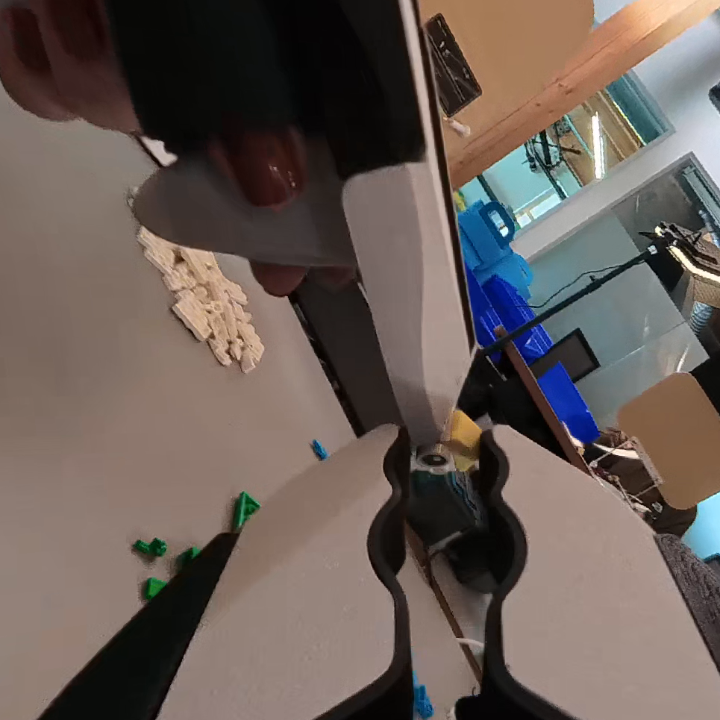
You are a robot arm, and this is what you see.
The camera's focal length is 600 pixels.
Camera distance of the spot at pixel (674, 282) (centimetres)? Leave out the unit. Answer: 162.5
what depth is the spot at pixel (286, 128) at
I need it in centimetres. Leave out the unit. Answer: 11.1
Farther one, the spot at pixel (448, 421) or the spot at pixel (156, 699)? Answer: spot at pixel (448, 421)
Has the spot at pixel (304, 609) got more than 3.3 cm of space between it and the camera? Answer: yes
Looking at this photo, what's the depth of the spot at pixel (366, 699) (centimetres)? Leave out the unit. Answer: 6.4
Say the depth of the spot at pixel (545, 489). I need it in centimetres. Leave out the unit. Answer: 9.8
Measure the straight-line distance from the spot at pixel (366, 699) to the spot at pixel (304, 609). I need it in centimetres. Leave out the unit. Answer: 1.7
